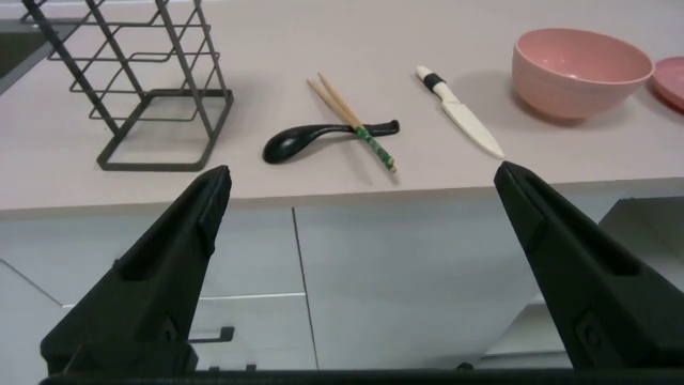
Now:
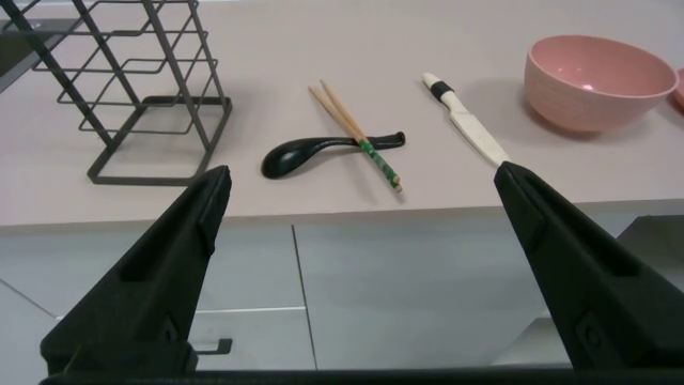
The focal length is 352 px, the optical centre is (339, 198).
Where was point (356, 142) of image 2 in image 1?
[352, 129]
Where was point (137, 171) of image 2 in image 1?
[144, 158]
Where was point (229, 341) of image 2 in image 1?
[231, 329]
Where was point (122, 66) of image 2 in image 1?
[129, 59]
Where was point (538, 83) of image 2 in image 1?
[525, 74]
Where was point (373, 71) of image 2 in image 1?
[369, 64]
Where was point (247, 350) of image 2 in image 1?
[248, 338]
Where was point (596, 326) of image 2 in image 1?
on the gripper
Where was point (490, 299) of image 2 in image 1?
[483, 284]
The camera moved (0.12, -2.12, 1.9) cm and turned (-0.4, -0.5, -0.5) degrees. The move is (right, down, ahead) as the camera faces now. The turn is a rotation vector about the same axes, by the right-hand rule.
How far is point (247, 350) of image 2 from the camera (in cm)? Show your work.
In image 1: (248, 338)
Lens distortion: small
Without the rotation = (248, 338) rotated by (0.4, 0.5, 0.5) degrees = (250, 334)
Parallax in y = 334 - 350 = -16 px
Pixels from centre = 334 - 198 = 136 px
Depth = (focal length · move down - pixels from centre · move ahead) / parallax = (352 · (-2.12) - 136 · 1.9) / (-16) = (-746.24 - 258.4) / (-16) = -1004.64 / (-16) = 62.8 cm
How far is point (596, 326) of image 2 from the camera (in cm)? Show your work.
In image 1: it moves with the camera, so can't triangulate
Depth ≈ 7.8 cm
